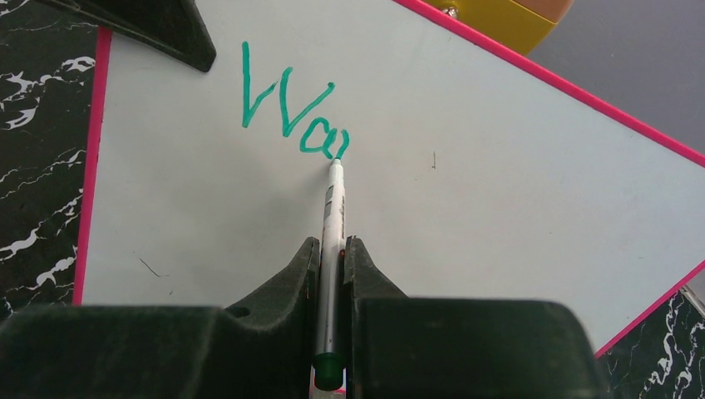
Estimate, in the real 3D scene, the distance from point (632, 258) to point (641, 253). (in inches) Return JSON. -> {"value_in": 0.3}
Estimate the real-world distance between point (559, 235) and point (329, 237). (in inches) Return JSON. -> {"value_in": 7.3}
Please estimate how far point (275, 37) lies from point (363, 263). (in inches) Return JSON. -> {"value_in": 5.0}
I need to know which of point (641, 253) and point (275, 37) is farther from the camera. Return JSON. -> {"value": "point (641, 253)"}
Is point (363, 263) further back in the scene than point (329, 237)? Return JSON. -> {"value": false}
distance from camera to point (559, 235), in inches? Return JSON. -> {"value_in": 9.8}
